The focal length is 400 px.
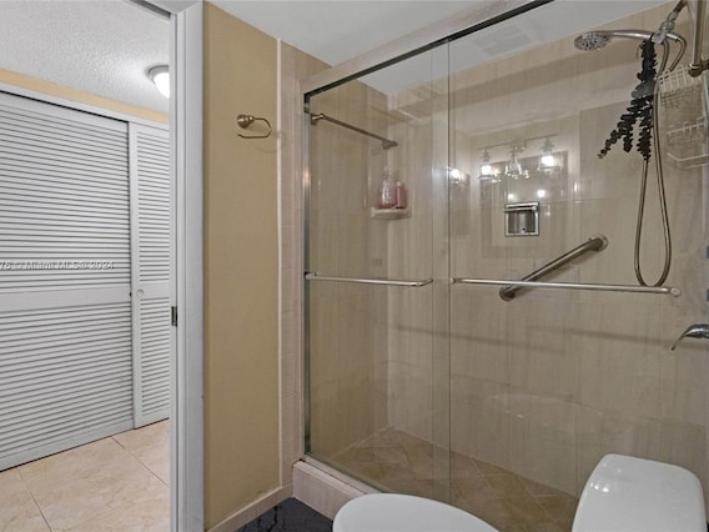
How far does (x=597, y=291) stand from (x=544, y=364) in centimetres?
39

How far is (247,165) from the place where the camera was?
1.78 m

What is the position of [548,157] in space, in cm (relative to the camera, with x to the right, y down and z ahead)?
(84, -47, 175)

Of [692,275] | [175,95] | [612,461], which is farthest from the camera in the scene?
[175,95]

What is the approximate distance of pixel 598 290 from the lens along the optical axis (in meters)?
1.59

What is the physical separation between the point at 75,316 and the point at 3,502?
98 centimetres

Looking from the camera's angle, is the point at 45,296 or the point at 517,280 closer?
the point at 517,280

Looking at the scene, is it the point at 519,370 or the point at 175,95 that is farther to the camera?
the point at 519,370

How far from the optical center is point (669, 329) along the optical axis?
4.81ft

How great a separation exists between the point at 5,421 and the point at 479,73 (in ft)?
10.1

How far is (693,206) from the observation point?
53.3 inches

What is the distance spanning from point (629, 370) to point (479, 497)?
0.80m

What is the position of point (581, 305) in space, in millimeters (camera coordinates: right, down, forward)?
(945, 164, 1693)

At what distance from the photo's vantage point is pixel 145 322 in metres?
2.76

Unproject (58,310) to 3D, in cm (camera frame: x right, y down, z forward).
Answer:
(-176, 26, 240)

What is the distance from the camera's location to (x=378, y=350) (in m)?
2.05

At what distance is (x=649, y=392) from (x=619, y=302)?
349 millimetres

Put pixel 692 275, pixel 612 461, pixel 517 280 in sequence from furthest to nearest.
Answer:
pixel 517 280 → pixel 692 275 → pixel 612 461

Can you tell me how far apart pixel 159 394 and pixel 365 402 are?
1.65 m

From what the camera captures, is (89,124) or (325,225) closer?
(325,225)

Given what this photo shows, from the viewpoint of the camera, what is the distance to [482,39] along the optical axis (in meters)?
1.64

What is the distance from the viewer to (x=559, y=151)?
1722 millimetres

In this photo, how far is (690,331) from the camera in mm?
1369
